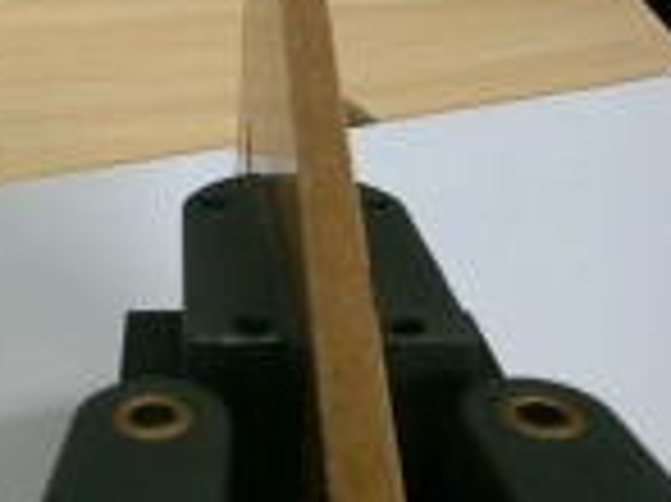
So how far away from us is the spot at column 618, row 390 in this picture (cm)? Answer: 29.2 cm.
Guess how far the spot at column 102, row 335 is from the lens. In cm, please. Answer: 21.2 cm.
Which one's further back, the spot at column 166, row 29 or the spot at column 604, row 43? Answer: The spot at column 604, row 43.
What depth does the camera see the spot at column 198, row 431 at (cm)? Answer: 7.1 cm.
